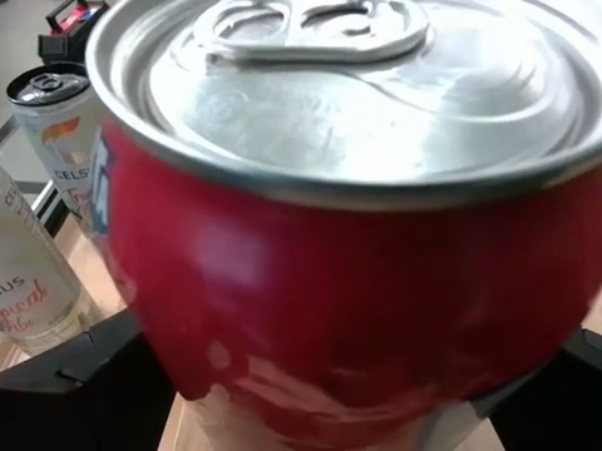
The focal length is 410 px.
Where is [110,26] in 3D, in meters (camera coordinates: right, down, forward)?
(-0.033, -0.035, 0.069)

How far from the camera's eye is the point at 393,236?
49 millimetres

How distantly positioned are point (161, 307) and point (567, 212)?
0.057 meters

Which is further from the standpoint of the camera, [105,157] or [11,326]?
[11,326]

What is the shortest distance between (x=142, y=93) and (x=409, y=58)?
4.4 centimetres

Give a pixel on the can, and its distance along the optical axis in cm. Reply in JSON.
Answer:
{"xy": [360, 226], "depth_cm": 4.9}

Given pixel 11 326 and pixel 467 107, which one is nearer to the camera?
pixel 467 107

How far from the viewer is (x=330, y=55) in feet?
0.222

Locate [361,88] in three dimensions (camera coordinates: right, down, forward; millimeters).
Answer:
(9, -21, 64)

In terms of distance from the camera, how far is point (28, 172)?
1.747m

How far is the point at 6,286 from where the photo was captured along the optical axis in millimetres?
224

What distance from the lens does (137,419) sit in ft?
0.240

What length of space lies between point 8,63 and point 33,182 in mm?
1318

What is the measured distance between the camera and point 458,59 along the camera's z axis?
6.8 centimetres

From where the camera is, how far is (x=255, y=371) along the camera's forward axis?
5.4 centimetres

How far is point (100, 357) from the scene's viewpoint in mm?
64

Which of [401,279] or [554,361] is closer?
[401,279]
